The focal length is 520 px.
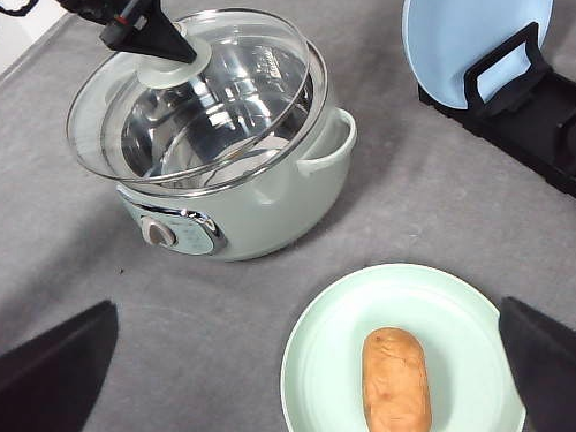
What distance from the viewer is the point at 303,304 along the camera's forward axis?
1.706 feet

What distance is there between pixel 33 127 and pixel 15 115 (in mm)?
58

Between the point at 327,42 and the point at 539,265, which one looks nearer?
the point at 539,265

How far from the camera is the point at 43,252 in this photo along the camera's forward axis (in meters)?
0.652

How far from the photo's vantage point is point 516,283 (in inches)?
18.70

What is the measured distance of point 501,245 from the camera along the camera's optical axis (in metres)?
0.499

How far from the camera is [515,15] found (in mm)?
569

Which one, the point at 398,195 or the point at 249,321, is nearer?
the point at 249,321

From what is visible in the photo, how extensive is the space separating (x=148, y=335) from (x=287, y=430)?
17.9 centimetres

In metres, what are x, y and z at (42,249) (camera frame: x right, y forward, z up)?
(-0.300, 0.655, -0.040)

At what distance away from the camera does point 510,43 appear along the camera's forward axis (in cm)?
54.1

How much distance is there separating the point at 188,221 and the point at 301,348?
0.503ft

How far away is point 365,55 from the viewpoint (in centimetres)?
70.2

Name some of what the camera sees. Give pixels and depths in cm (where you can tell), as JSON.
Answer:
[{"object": "steamer", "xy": [230, 174]}, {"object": "blue plate", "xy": [476, 1], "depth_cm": 55.1}, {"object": "green plate", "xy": [327, 377], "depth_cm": 46.6}]

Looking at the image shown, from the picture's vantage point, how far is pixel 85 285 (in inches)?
23.87

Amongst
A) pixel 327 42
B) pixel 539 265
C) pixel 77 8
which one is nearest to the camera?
pixel 77 8

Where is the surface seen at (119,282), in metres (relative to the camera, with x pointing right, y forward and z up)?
(-0.188, 0.595, -0.074)

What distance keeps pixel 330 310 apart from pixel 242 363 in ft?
0.318
